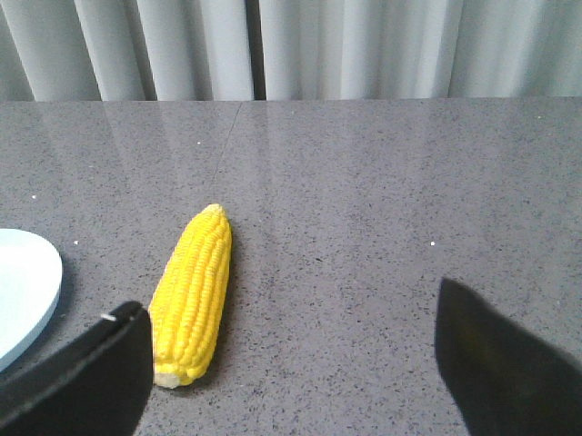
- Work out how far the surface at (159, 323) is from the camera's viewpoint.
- Around 29.0 centimeters
